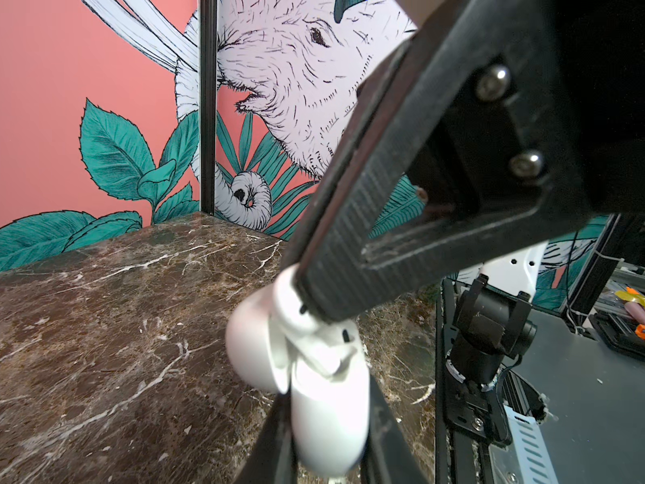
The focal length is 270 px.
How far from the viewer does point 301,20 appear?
2.170 ft

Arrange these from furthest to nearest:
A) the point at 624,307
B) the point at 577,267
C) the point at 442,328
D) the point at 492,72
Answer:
1. the point at 624,307
2. the point at 577,267
3. the point at 442,328
4. the point at 492,72

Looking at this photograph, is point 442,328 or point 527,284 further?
point 442,328

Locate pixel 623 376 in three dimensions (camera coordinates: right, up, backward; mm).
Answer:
(527, -220, -468)

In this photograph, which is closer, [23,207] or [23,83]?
[23,83]

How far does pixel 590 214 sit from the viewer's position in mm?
65

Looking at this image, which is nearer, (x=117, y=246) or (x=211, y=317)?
(x=211, y=317)

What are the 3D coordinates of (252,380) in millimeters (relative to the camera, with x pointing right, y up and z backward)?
(-18, -33, -72)

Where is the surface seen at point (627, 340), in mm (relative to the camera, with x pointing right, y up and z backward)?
(604, -183, -528)

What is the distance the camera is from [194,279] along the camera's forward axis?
533 mm

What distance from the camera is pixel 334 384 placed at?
0.068 metres

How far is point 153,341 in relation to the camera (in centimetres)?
39.2

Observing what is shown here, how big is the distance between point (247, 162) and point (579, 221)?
0.850 m

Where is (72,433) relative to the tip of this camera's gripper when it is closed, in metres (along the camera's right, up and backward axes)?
(-0.250, -0.130, -0.183)

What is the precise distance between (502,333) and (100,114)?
0.828 m

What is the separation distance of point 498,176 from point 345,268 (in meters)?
0.049

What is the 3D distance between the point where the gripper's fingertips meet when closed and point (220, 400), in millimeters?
294

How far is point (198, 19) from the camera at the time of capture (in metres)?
0.742

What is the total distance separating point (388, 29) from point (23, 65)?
684mm

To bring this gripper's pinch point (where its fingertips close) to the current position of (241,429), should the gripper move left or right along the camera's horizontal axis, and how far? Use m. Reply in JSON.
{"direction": "left", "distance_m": 0.091}

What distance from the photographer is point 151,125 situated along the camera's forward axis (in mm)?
698

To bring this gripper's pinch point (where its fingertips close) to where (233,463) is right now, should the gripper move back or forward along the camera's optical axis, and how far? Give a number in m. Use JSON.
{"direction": "forward", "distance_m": 0.181}

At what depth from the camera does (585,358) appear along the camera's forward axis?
19.57 inches

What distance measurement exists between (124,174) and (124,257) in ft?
0.734

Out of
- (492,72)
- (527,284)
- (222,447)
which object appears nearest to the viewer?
(492,72)

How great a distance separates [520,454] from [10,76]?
91.0 cm

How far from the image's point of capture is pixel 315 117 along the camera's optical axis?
711 millimetres
